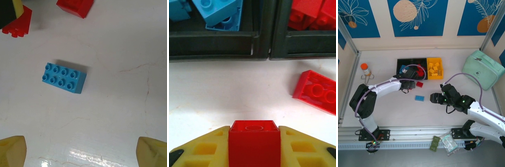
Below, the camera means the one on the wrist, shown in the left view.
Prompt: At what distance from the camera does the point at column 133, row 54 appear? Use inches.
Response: 8.2

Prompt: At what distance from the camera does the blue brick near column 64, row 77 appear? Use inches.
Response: 9.2

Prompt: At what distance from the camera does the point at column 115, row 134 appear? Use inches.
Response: 8.1

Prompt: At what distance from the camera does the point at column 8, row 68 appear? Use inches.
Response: 12.8

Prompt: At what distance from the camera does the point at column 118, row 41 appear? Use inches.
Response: 8.6

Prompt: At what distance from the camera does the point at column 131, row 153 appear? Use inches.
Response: 7.6

